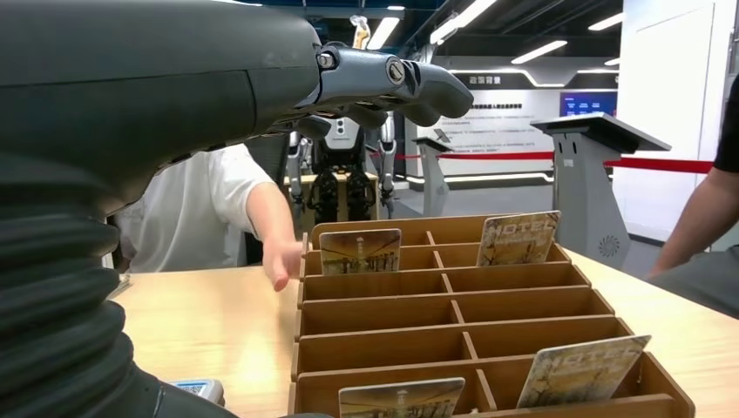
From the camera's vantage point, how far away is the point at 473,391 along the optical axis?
0.20 m

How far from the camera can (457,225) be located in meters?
0.31

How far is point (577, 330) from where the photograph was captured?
0.23 metres
